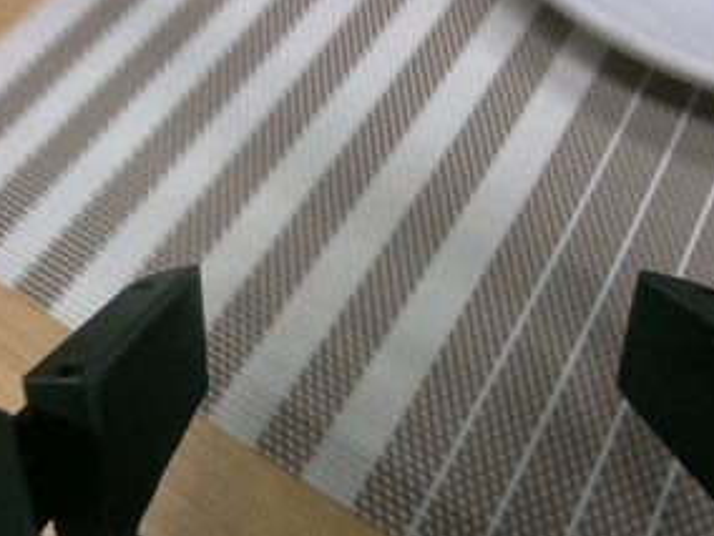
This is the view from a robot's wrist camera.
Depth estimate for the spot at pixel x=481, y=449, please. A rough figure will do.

About 108 millimetres.

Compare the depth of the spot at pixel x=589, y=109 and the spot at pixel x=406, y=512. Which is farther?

The spot at pixel x=589, y=109.

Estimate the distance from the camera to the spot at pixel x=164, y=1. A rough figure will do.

About 161 millimetres.

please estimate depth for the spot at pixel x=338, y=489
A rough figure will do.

About 106 millimetres.

